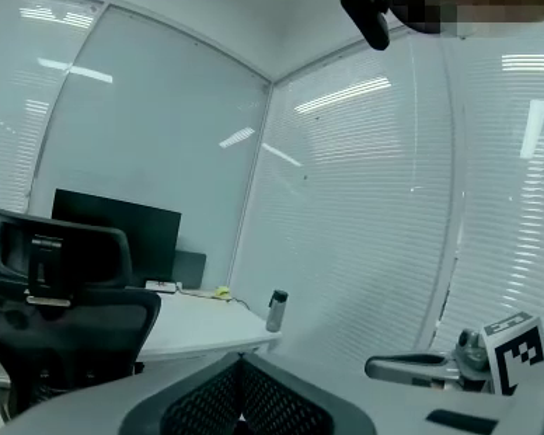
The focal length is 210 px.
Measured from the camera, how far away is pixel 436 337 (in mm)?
547

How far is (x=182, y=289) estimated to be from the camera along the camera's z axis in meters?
1.16

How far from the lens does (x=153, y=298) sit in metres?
0.46

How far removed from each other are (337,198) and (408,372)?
0.87 metres

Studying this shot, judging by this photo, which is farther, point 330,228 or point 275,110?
point 275,110

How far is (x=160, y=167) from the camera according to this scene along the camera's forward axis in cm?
110.0

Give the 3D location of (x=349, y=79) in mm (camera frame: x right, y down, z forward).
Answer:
(431, -758, 1066)

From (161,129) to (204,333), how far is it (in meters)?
1.09

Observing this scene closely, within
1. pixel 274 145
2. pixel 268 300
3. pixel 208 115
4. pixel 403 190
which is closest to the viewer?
pixel 403 190

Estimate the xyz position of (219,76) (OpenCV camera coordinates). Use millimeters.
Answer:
(-326, -960, 1299)

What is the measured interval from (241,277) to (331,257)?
664mm

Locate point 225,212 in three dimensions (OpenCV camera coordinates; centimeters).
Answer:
(-30.9, -3.6, 138.5)

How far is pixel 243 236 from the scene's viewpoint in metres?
1.43

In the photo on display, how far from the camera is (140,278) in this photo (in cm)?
95.3

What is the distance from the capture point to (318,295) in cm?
92.2

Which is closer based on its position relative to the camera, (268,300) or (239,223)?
(268,300)

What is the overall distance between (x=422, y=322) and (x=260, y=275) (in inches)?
34.01

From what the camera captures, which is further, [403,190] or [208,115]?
[208,115]

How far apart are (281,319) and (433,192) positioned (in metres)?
0.83

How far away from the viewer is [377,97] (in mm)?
926

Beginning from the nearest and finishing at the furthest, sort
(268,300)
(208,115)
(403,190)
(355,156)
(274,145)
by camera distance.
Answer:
(403,190) → (355,156) → (268,300) → (208,115) → (274,145)

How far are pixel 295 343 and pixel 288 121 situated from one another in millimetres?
1314

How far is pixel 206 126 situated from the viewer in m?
1.26
